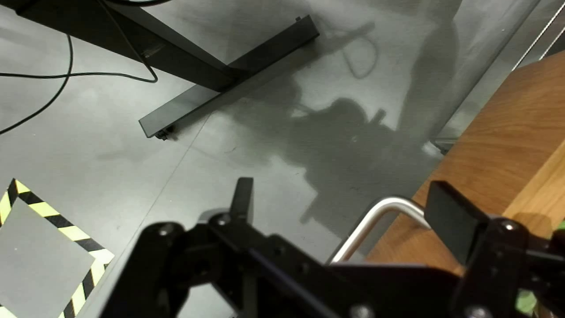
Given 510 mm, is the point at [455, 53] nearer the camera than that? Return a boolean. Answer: False
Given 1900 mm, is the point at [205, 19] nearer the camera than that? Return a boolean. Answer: True
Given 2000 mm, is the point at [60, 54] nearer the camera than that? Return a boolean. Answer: True
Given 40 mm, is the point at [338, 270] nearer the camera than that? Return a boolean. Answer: False
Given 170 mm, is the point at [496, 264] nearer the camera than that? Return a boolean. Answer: True
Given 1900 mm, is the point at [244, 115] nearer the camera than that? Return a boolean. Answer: True
